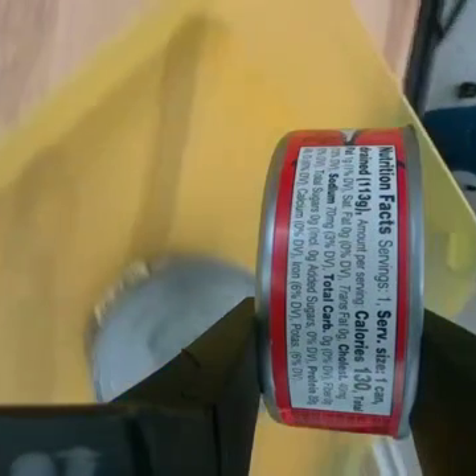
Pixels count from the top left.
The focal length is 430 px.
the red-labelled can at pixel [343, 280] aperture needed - 3.2 cm.
